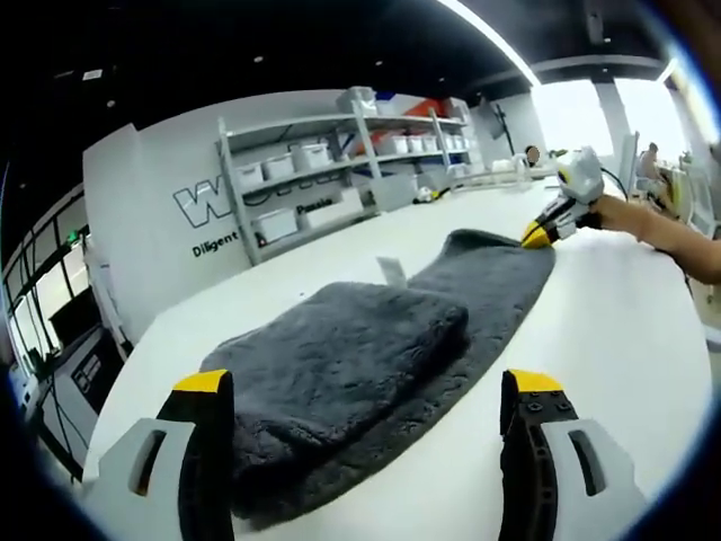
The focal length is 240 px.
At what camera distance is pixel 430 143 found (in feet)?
10.49

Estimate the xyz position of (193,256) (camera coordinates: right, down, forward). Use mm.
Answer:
(-1803, -138, 2027)

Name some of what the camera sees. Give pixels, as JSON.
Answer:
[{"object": "dark grey fluffy towel", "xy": [338, 361]}, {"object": "white table", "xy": [631, 327]}]

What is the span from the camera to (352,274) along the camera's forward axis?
47.8 cm

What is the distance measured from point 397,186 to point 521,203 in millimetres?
1870

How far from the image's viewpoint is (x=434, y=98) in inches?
161.92

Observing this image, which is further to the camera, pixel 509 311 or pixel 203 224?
pixel 203 224

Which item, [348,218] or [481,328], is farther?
[348,218]

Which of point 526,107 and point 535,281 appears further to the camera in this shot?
point 526,107

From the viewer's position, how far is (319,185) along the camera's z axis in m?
2.84

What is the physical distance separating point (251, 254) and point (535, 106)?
658.6 cm

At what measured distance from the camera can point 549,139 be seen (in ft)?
12.22

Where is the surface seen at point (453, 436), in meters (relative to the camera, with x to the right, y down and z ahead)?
(0.056, 0.106, 0.118)

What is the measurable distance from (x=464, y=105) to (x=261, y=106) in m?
4.53

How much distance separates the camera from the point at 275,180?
1975mm

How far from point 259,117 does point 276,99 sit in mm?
388

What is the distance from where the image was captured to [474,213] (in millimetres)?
700

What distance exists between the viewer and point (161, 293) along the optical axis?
177.6cm
